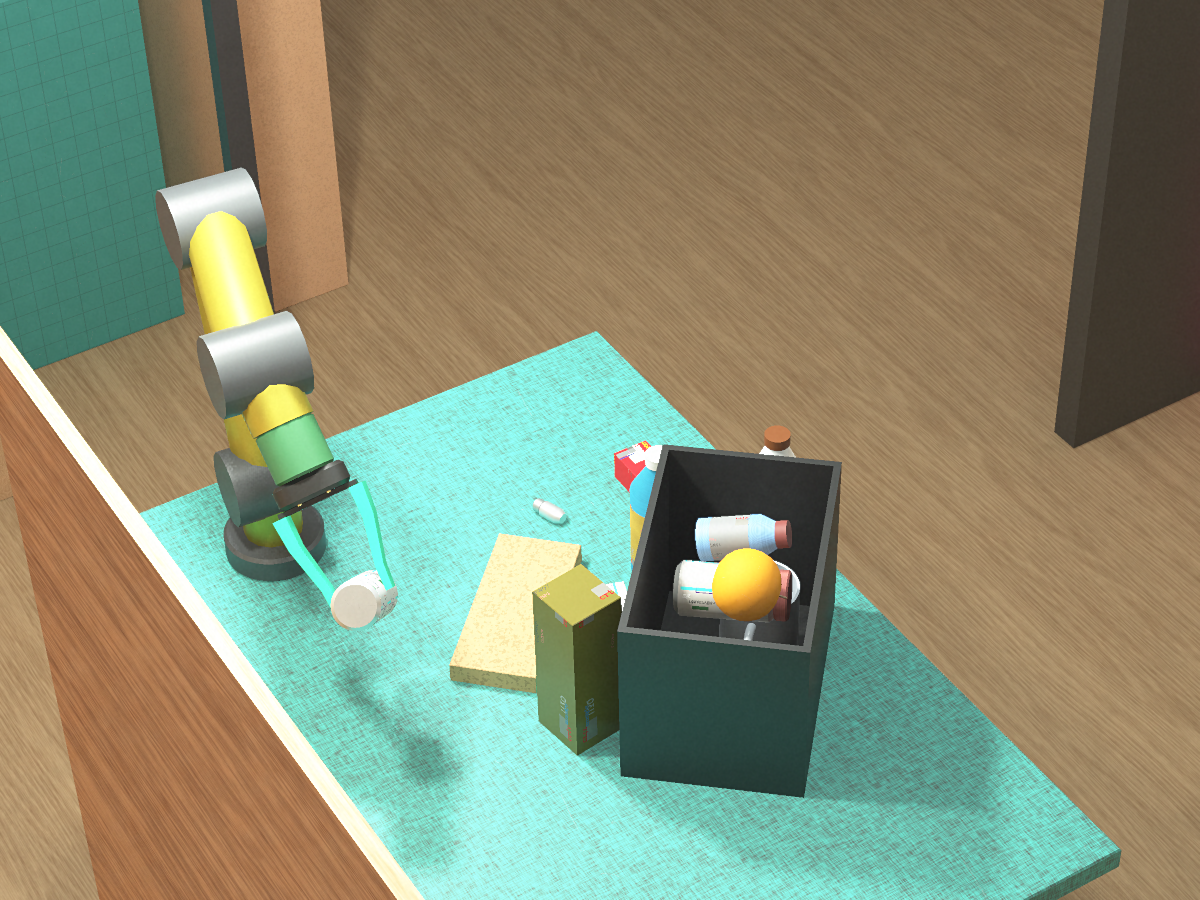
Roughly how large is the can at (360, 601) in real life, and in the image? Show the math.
Actual span: about 6.1 cm
Endpoints: (335, 620), (383, 586)
Span in pixels = sqrt((383 - 335)^2 + (620 - 586)^2) = 59 px
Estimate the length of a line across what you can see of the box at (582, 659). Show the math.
Actual span: about 8.9 cm
Endpoints: (536, 662), (617, 658)
Span in pixels = sqrt((617 - 536)^2 + (662 - 658)^2) = 81 px
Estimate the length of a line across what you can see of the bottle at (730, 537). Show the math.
Actual span: about 10.4 cm
Endpoints: (696, 540), (791, 533)
Span in pixels = sqrt((791 - 696)^2 + (540 - 533)^2) = 95 px
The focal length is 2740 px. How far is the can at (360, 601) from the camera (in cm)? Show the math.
Depth = focal length * actual span / span in pixels = 2740 * 6.1 / 59 = 283.3 cm
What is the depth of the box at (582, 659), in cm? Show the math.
Depth = focal length * actual span / span in pixels = 2740 * 8.9 / 81 = 301.1 cm
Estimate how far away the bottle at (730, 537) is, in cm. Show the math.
Depth = focal length * actual span / span in pixels = 2740 * 10.4 / 95 = 300.0 cm
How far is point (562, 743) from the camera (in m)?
3.014
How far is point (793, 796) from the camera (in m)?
2.948
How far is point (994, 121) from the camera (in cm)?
543.8
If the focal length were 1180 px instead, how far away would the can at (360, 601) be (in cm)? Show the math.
Depth = focal length * actual span / span in pixels = 1180 * 6.1 / 59 = 122.0 cm
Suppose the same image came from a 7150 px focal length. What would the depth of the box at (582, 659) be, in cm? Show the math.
Depth = focal length * actual span / span in pixels = 7150 * 8.9 / 81 = 785.6 cm
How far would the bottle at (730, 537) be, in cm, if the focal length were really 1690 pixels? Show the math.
Depth = focal length * actual span / span in pixels = 1690 * 10.4 / 95 = 185.0 cm
